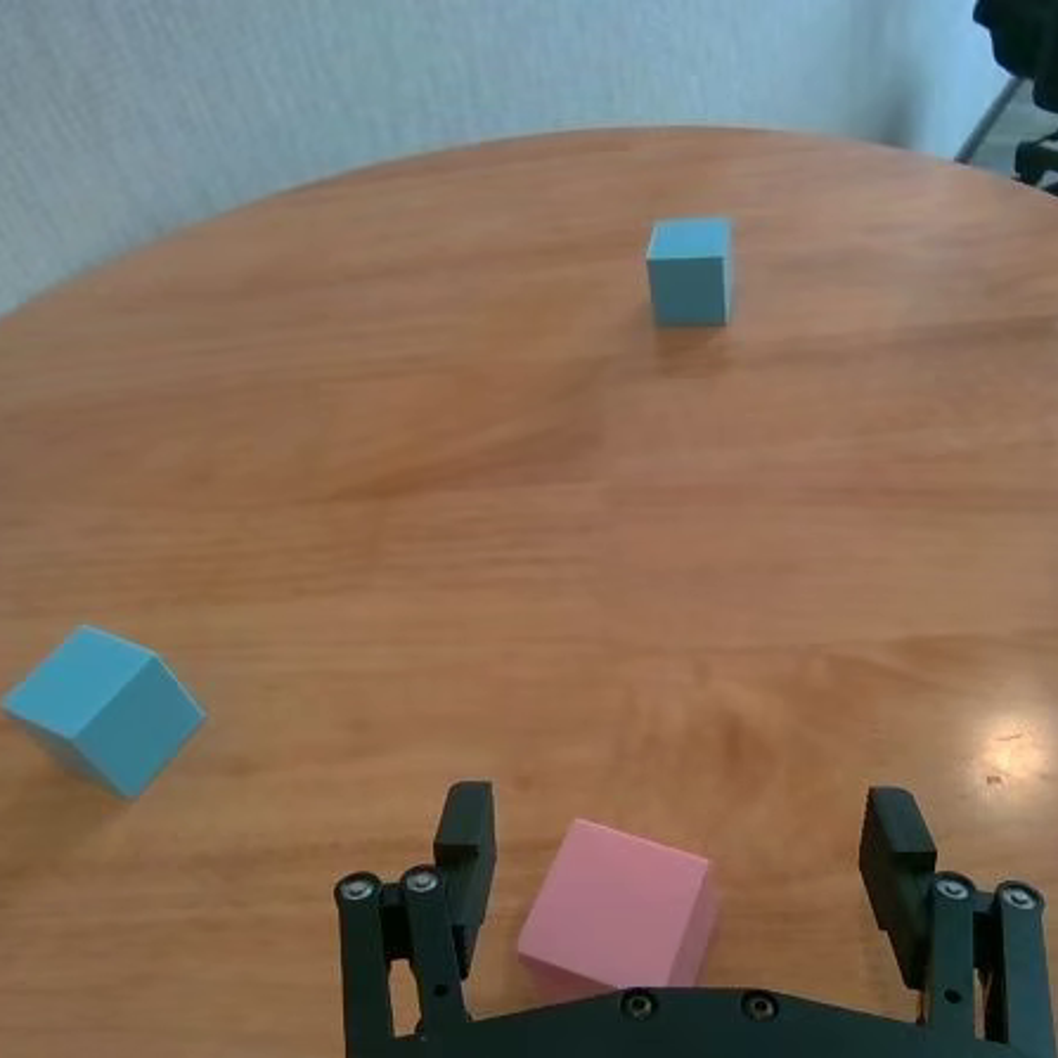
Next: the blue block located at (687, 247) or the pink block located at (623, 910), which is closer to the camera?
The pink block is the nearer one.

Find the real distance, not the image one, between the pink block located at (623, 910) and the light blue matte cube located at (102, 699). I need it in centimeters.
Estimated: 14.8 cm.

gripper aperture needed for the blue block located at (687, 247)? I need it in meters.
Something like 0.032 m.

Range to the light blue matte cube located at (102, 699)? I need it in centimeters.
Maybe 23.5 cm.

